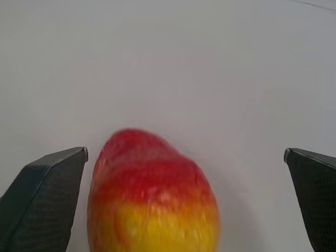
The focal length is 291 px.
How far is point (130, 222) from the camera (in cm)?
9.0
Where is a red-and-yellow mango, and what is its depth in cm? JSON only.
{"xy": [151, 212], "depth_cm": 9.1}
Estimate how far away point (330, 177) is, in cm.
7.5
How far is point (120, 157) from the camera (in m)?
0.117
